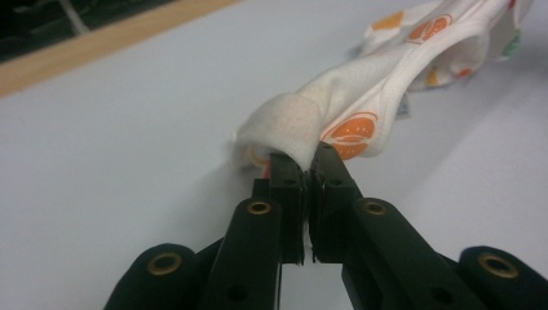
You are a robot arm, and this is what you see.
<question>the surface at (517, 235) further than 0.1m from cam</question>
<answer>yes</answer>
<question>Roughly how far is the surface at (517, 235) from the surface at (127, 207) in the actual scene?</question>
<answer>0.251m</answer>
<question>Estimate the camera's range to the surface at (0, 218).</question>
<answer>0.183m</answer>
